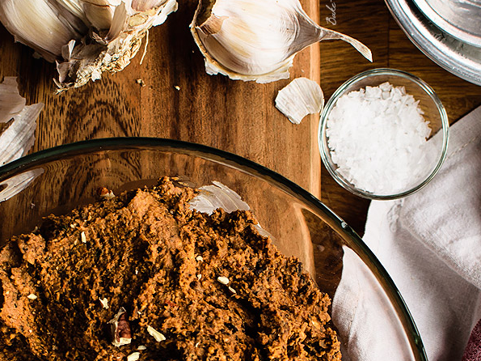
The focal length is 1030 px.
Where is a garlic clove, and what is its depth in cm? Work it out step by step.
Position in the image: (254, 28)
Opposite edges: (196, 12), (370, 57)
Size in the image = sqrt((370 - 196)^2 + (57 - 12)^2) = 180 px
Real size: about 7.3 cm
Distance = focal length * real size / size in the image = 1030 * 7.3 / 180 = 41.8 cm
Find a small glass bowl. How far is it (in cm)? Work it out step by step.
Position in the image: (428, 112)
Opposite edges: (343, 187), (427, 84)
Size in the image = sqrt((427 - 343)^2 + (187 - 84)^2) = 133 px
Real size: about 5.8 cm
Distance = focal length * real size / size in the image = 1030 * 5.8 / 133 = 44.9 cm
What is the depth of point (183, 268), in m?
0.34
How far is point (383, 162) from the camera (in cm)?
45.5
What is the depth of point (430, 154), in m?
0.46
